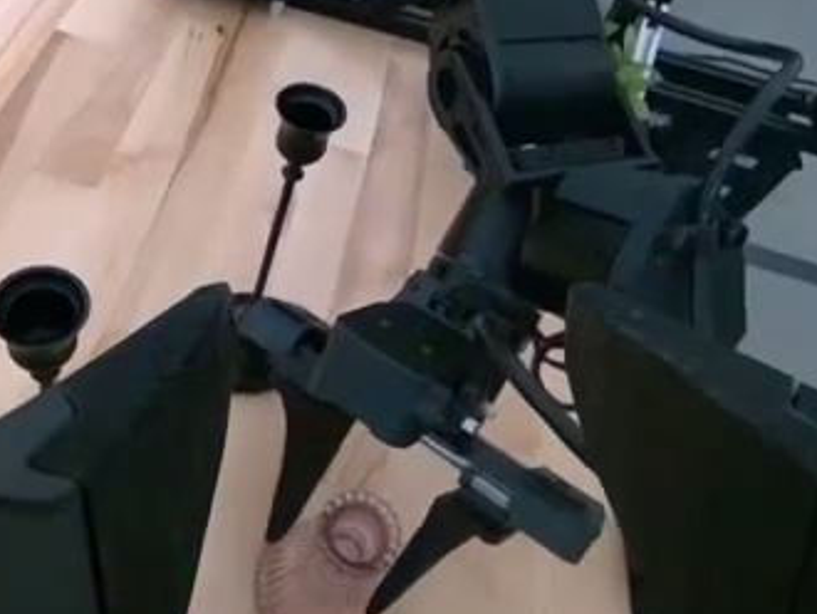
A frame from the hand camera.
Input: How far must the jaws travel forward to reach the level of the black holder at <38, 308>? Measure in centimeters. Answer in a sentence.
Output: The remaining forward travel before the fingers are even with the black holder at <38, 308> is 15.0cm.
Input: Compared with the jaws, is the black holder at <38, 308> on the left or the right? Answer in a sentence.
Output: The black holder at <38, 308> lies to the gripper's left.
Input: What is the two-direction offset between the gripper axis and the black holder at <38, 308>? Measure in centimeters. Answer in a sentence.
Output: In the end effector's frame, pointing the fingers straight at the black holder at <38, 308> calls for a shift of 11.3cm to the left and 7.8cm down.
